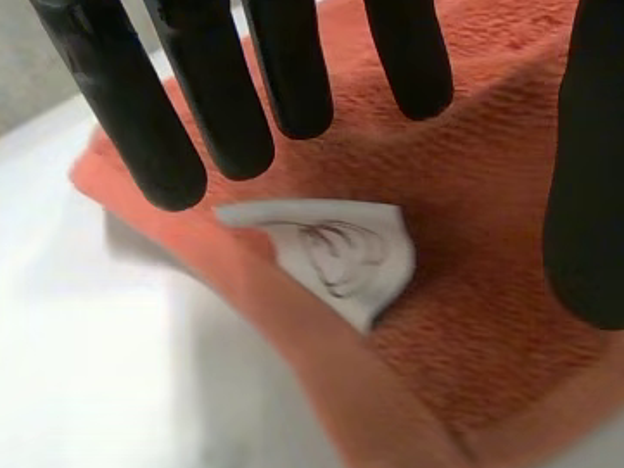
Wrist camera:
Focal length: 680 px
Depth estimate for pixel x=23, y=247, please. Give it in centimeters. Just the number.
36.0
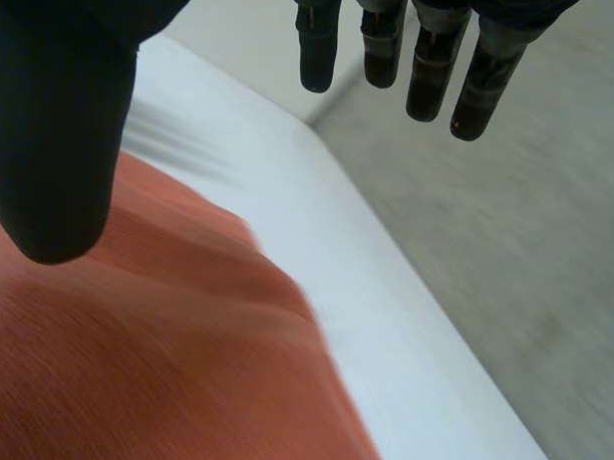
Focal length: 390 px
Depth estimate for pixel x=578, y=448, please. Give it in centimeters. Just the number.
48.8
